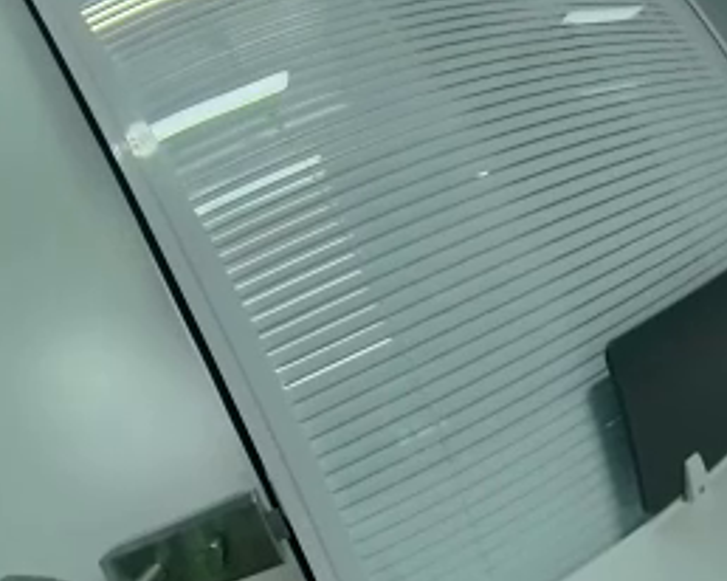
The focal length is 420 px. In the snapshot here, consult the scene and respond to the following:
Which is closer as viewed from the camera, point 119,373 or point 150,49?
point 119,373

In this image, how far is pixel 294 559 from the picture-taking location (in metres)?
0.427

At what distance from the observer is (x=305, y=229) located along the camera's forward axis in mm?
515

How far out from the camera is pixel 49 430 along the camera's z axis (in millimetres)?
373

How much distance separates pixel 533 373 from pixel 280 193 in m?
0.373

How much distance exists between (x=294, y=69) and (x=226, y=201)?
8.34 inches

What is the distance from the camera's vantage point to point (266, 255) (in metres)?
0.494

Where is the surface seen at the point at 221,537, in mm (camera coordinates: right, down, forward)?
(-109, 204, 302)

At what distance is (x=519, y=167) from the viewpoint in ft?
2.038

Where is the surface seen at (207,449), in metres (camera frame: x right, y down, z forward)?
(-0.165, 0.170, 0.422)

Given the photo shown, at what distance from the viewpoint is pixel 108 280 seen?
43.9 cm

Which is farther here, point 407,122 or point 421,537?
point 407,122

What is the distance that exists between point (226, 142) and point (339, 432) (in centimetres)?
36.8

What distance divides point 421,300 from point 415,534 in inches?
10.75

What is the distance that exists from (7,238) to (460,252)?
55.3cm

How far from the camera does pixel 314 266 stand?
1.665 ft

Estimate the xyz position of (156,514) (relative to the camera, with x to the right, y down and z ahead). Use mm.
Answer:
(-219, 242, 385)

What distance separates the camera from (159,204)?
1.518 feet

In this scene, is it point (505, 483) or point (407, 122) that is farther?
point (407, 122)

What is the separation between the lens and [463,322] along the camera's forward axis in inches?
21.30

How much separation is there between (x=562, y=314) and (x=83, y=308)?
1.934ft
